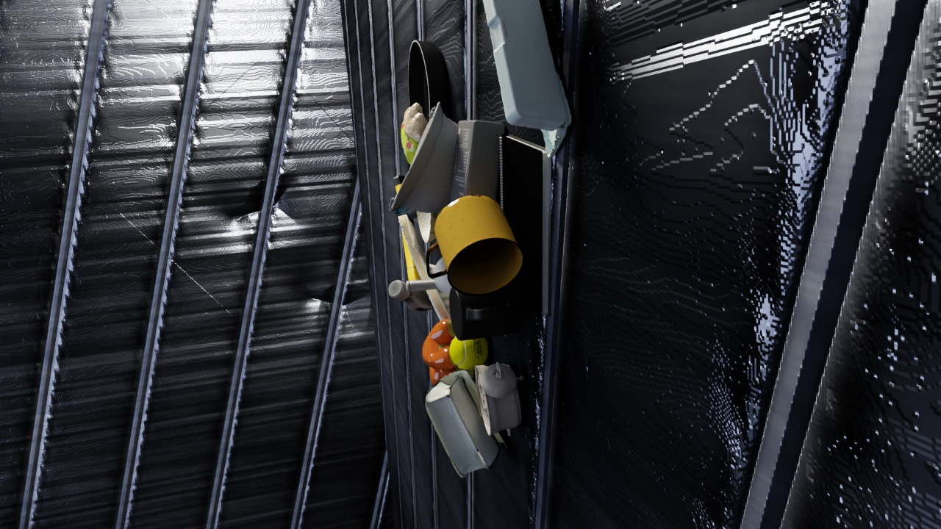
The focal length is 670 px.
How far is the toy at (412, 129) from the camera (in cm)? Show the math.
Edges: (417, 102), (409, 165)
True size ≈ 11.5 cm
Size in pixels = √((417 - 409)² + (165 - 102)²) = 64 px
Depth = focal length · true size / size in pixels = 670 · 11.5 / 64 = 120.4 cm
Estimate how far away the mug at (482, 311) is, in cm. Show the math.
Edges: (450, 311), (524, 311)
True size ≈ 10.5 cm
Size in pixels = 524 - 450 = 74 px
Depth = focal length · true size / size in pixels = 670 · 10.5 / 74 = 95.1 cm
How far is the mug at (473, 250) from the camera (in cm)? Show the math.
Edges: (461, 197), (493, 292)
True size ≈ 13.1 cm
Size in pixels = √((493 - 461)² + (292 - 197)²) = 100 px
Depth = focal length · true size / size in pixels = 670 · 13.1 / 100 = 87.8 cm
